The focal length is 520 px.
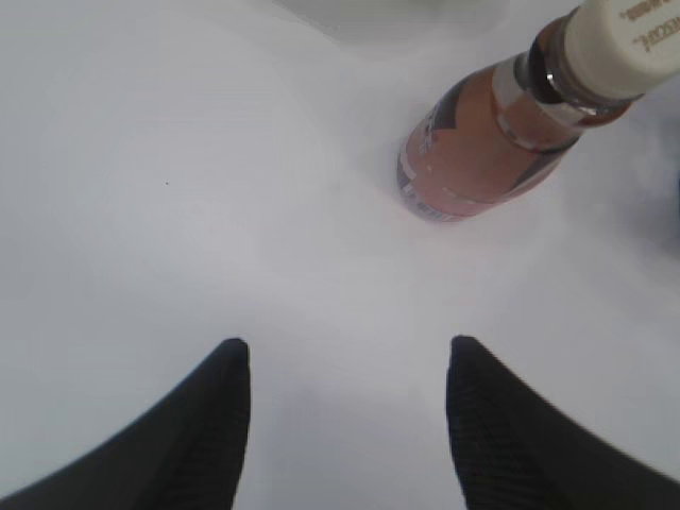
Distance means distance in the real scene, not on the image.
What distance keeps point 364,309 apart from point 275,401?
65mm

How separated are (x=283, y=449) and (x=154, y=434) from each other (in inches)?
7.80

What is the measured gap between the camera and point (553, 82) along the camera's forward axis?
0.159m

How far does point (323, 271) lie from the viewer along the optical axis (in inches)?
10.89

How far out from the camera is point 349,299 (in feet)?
0.909

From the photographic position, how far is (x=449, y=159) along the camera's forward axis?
0.715ft

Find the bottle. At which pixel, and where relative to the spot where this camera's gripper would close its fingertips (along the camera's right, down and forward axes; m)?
(500, 128), offset (0.055, -0.071, 0.067)

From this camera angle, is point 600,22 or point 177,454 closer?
point 177,454

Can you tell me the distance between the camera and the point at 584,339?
295 mm

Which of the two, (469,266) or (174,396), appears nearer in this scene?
(174,396)

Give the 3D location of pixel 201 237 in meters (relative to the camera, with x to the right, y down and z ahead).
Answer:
(-0.071, 0.000, 0.269)

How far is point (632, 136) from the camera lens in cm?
31.5

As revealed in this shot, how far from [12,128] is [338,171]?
0.164 metres

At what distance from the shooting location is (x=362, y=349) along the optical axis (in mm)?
275

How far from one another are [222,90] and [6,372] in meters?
0.173

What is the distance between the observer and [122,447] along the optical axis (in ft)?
0.248

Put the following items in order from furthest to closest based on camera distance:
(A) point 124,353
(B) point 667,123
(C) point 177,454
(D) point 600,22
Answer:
(B) point 667,123 → (A) point 124,353 → (D) point 600,22 → (C) point 177,454

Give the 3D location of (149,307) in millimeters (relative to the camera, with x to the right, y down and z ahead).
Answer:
(-95, 35, 261)
